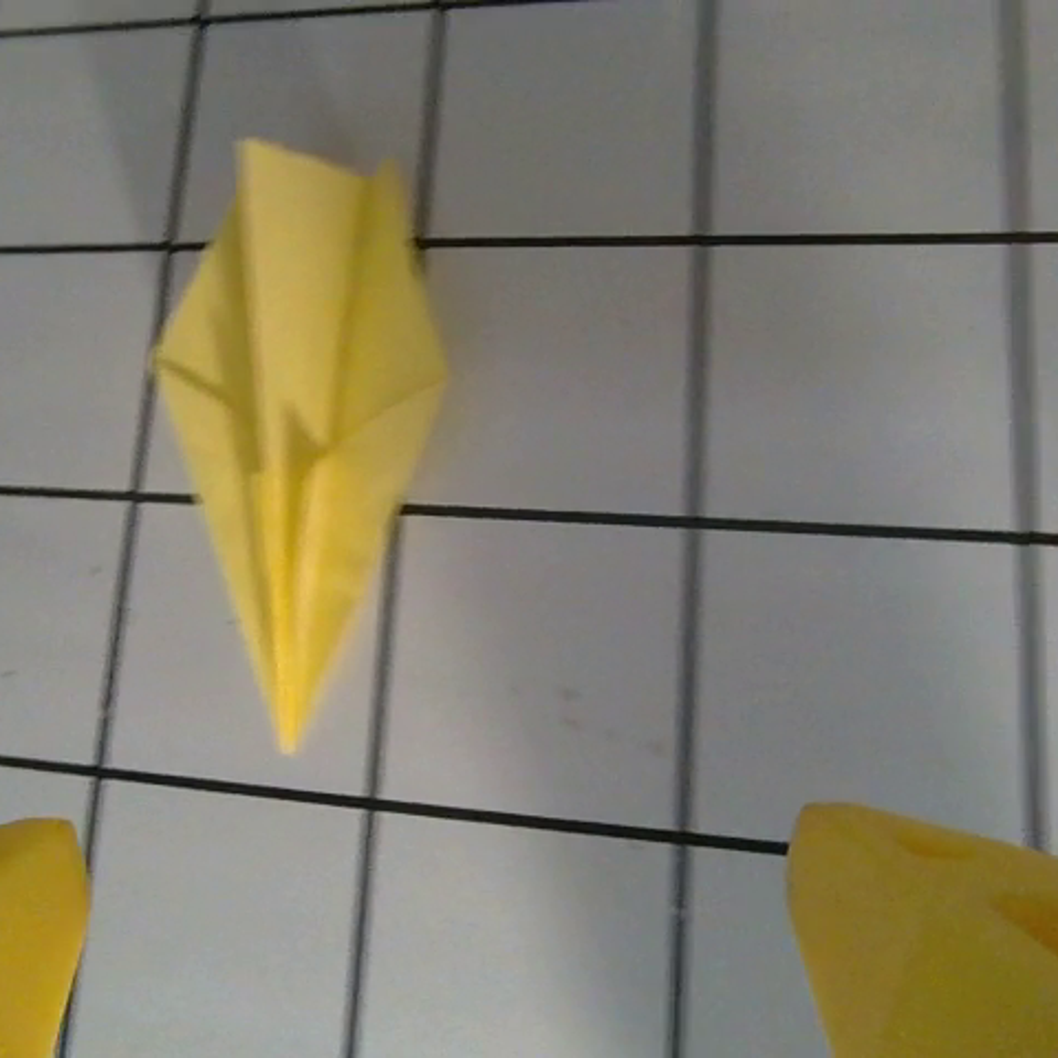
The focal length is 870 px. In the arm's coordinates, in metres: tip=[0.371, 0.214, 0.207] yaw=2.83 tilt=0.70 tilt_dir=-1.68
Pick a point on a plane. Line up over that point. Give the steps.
Plane: pixel (296, 441)
Going straight down, the gripper lands at: (533, 775)
Error right in the picture ≈ -0.071 m
Error up in the picture ≈ 0.109 m
Picture right, in the arm's axes = (cos(yaw), sin(yaw)) = (cos(2.83), sin(2.83)) = (-0.952, 0.307)
Picture up, in the arm's axes = (-sin(yaw), cos(yaw)) = (-0.307, -0.952)
Move = error right × picture right + error up × picture up = -0.071 × (-0.952, 0.307) + 0.109 × (-0.307, -0.952) = (0.034, -0.126) m
New position = tip + move = (0.371, 0.214) + (0.034, -0.126) = (0.405, 0.088) m
Distance to move = √(0.034² + (-0.126)²) = 0.131 m
Lined up before moving (within 0.02 m)? 0.131 ≥ 0.02, so no
